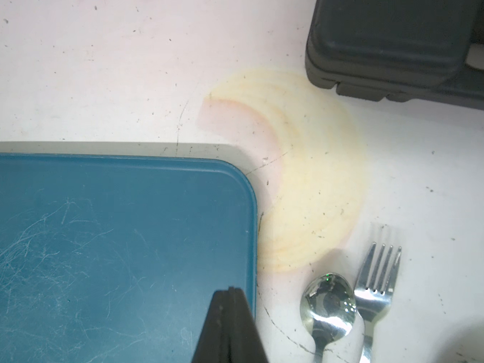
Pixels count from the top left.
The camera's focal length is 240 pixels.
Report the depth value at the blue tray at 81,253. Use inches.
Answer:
~9 inches
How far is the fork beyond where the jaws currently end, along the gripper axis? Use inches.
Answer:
~2 inches
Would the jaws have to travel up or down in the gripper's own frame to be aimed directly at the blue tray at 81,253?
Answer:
down
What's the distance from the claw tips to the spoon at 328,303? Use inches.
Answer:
~4 inches
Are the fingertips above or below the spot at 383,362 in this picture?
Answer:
above
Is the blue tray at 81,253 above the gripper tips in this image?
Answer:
yes
